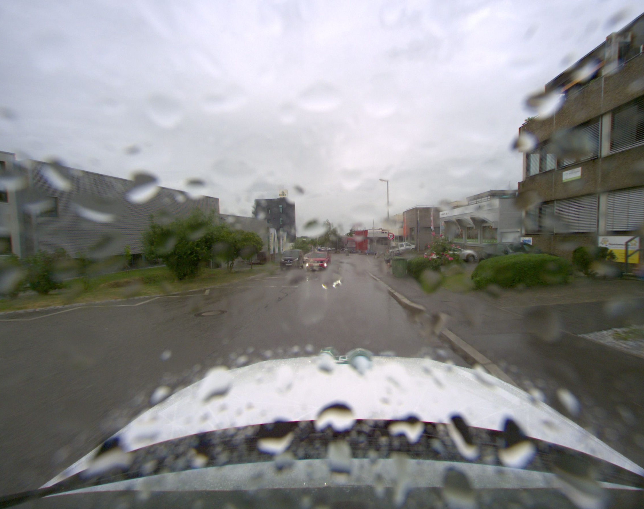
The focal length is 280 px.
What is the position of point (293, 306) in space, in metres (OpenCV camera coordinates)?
(-0.75, 1.44, 7.91)

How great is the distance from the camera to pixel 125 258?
2251 cm

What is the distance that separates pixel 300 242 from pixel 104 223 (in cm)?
2691

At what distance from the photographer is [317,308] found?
754 centimetres

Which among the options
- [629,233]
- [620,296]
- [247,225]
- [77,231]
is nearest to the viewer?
[620,296]

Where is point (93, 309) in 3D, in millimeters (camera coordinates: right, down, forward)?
(-6429, 1531, 8407)

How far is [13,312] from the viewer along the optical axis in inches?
335

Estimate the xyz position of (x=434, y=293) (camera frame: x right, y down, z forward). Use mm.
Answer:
(3460, 1172, 8275)

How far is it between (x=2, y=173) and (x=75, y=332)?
924 inches

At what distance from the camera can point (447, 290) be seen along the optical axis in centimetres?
890

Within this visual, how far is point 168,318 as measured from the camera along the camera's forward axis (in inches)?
276

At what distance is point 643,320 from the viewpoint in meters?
4.09

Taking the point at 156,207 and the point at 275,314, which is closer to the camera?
the point at 275,314

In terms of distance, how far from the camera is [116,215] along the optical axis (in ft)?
84.3

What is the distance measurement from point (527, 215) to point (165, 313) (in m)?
18.7

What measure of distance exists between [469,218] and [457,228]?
22.9 feet

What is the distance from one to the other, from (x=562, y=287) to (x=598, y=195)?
675cm

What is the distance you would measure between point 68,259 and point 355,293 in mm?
11644

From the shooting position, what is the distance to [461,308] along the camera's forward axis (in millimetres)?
6203

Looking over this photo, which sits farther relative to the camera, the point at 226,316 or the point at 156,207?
the point at 156,207

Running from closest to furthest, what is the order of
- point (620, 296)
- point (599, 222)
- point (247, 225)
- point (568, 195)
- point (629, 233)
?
point (620, 296)
point (629, 233)
point (599, 222)
point (568, 195)
point (247, 225)

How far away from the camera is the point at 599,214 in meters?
11.1

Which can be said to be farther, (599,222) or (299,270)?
(299,270)
